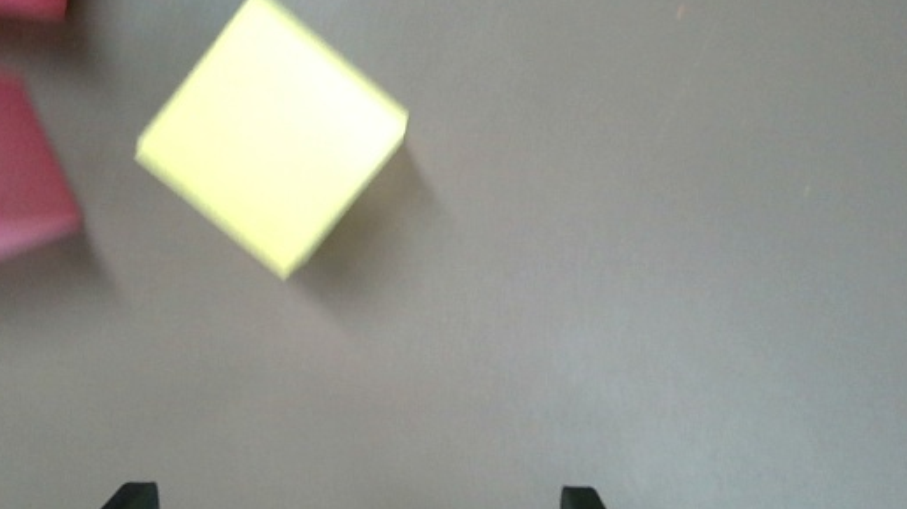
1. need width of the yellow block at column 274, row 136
roughly 2.4 inches
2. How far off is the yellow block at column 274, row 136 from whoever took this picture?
8.1 inches.
